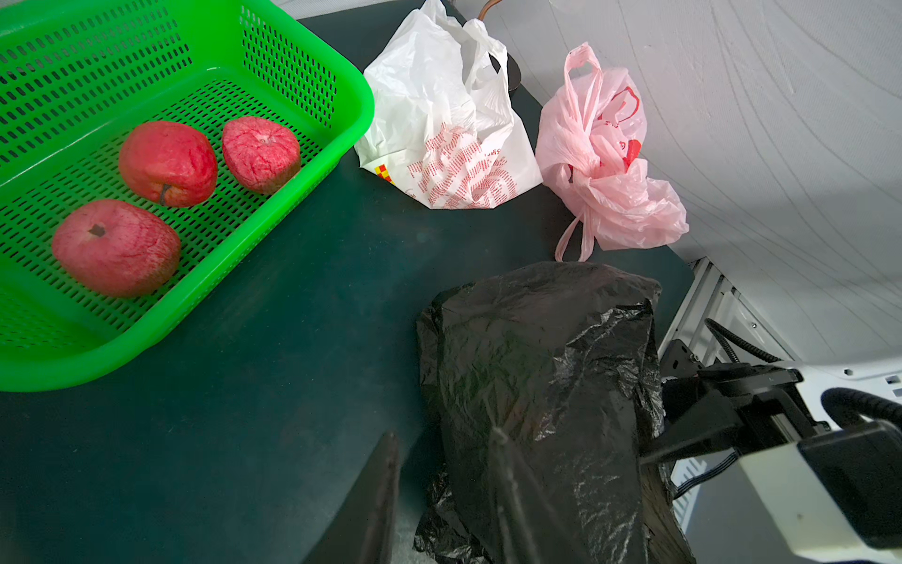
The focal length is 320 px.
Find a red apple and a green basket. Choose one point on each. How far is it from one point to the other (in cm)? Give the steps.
Red apple: at (117, 249), depth ≈ 24.5 cm
Green basket: at (104, 67), depth ≈ 31.2 cm
Offset across the image ≈ 19.4 cm
Depth offset = 31.2 - 24.5 = 6.7 cm
Straight-line distance = √(offset across the image² + depth offset²) = √(19.4² + 6.7²) = 20.5 cm
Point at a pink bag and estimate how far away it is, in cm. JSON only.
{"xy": [627, 208], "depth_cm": 36.7}
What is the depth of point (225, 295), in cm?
31.7
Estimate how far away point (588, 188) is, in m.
0.387
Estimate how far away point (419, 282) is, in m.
0.391
